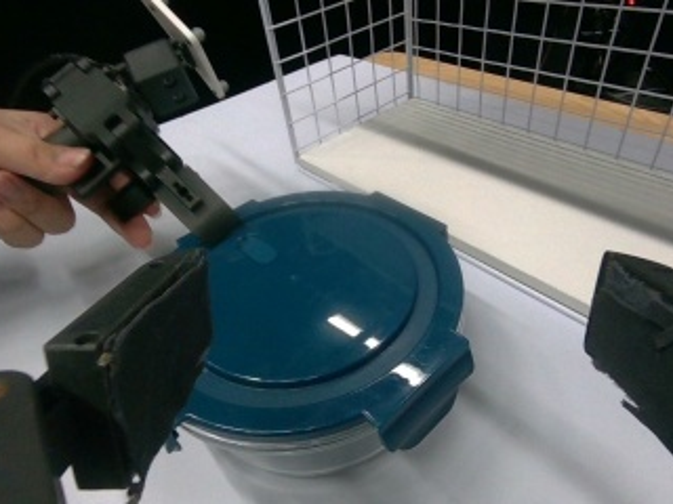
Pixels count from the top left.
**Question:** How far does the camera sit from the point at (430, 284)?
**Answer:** I'd estimate 20cm.

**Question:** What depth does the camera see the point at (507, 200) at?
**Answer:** It's about 32cm away.

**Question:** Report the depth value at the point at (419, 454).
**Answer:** The point at (419, 454) sits about 21cm away.

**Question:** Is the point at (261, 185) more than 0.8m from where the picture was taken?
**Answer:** No.

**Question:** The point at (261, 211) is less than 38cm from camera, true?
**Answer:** Yes.

